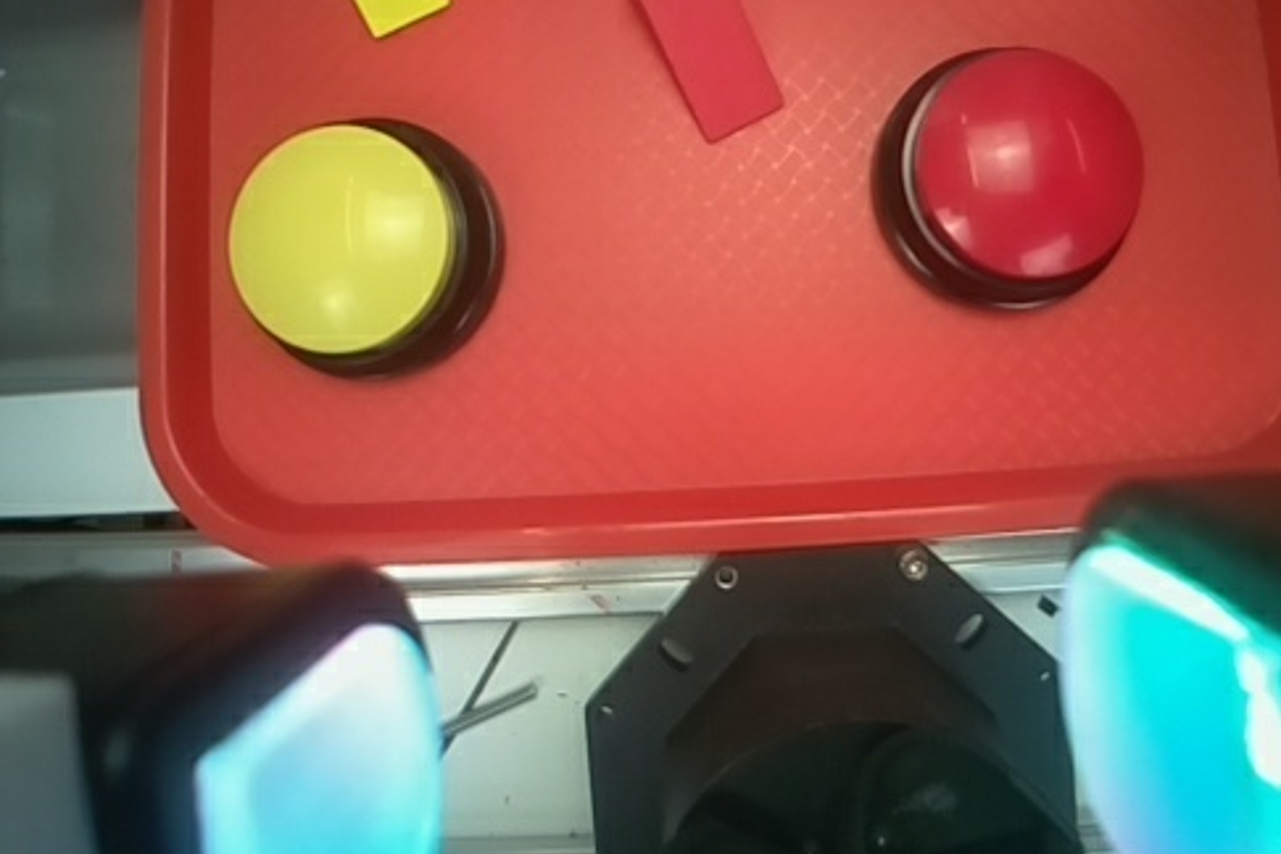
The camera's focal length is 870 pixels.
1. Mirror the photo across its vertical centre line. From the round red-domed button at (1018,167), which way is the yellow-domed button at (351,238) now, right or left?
Right
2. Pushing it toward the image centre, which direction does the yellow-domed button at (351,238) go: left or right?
Right
